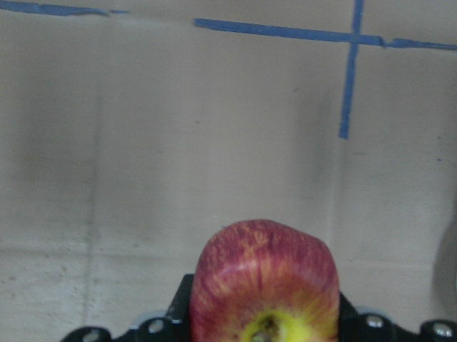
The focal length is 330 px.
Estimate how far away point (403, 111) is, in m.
0.353
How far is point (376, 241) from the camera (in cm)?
35.7
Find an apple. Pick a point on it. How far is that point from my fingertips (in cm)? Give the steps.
Where the fingertips would meet: pixel (254, 291), depth ≈ 16.0 cm
Apple: pixel (265, 286), depth ≈ 11.4 cm
Forward = object depth - fingertip depth = 11.4 - 16.0 = -4.6 cm
Right of the fingertips ≈ 0.0 cm
Down from the fingertips ≈ -1.8 cm
Straight-line distance = sqrt(forward^2 + right^2 + down^2) = sqrt((-4.6)^2 + 0.0^2 + (-1.8)^2) = 4.9 cm
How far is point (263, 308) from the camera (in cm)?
11.4
